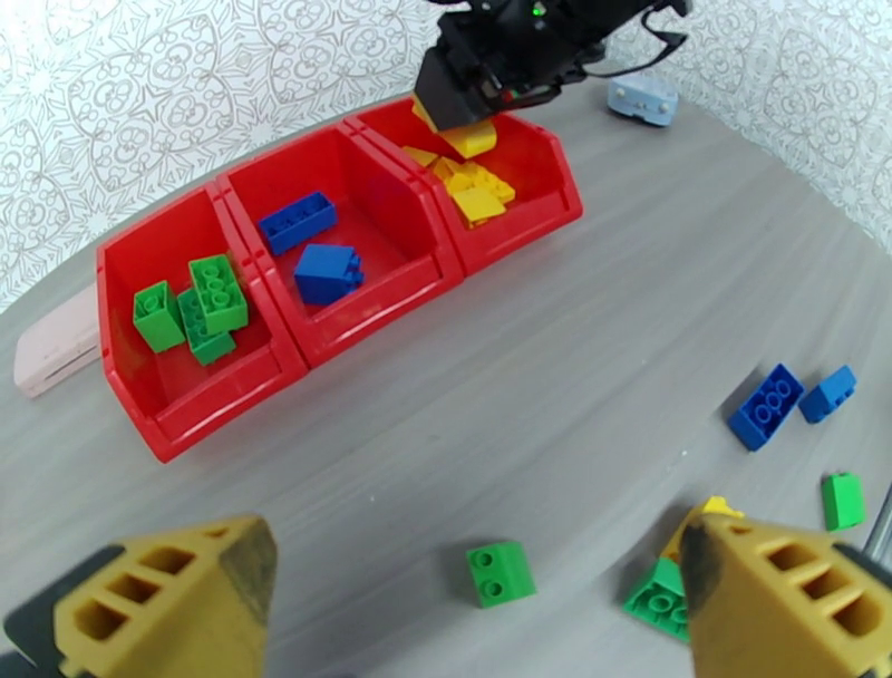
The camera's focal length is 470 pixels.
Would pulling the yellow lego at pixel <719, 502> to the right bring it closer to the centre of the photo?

no

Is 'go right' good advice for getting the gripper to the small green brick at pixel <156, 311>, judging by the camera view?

no

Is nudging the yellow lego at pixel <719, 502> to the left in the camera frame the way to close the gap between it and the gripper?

yes

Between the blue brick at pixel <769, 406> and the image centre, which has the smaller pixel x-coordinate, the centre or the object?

the centre

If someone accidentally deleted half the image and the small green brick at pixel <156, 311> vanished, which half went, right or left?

left

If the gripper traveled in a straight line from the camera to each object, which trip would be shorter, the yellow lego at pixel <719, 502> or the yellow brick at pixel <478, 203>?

the yellow lego

